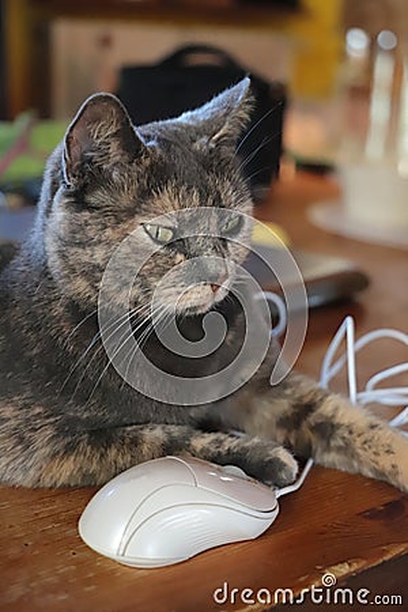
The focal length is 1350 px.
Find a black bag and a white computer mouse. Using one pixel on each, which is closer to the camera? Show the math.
Black bag: pixel (197, 90), depth ~ 148.3 cm
White computer mouse: pixel (174, 512), depth ~ 79.3 cm
Comparison: 79.3 < 148.3
Answer: white computer mouse
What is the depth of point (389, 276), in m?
1.370
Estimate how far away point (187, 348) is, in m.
0.918
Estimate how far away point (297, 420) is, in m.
0.961
